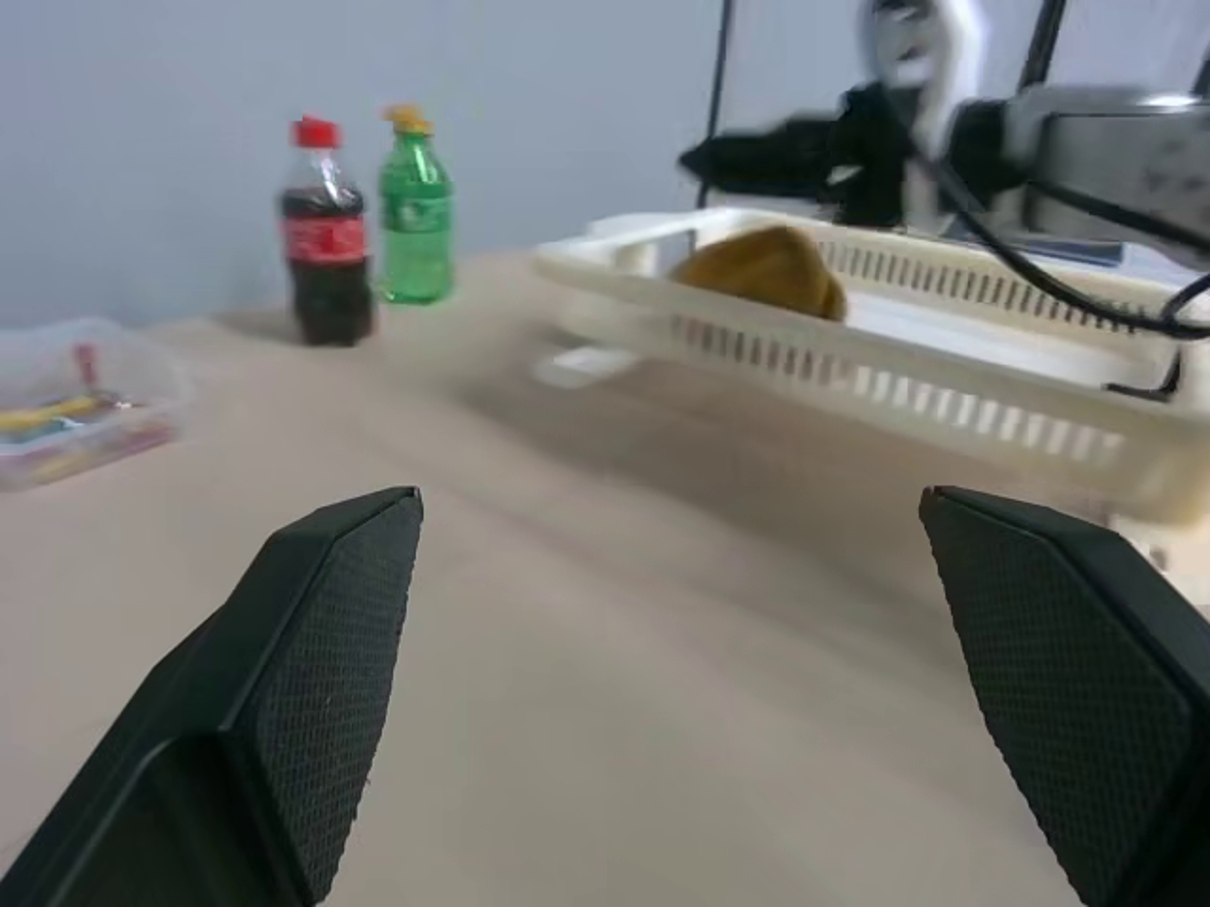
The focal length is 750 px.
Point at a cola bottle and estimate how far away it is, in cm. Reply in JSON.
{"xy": [322, 199], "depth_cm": 48.6}
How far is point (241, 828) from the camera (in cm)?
5.9
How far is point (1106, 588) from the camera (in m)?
0.067
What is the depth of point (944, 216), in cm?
30.0
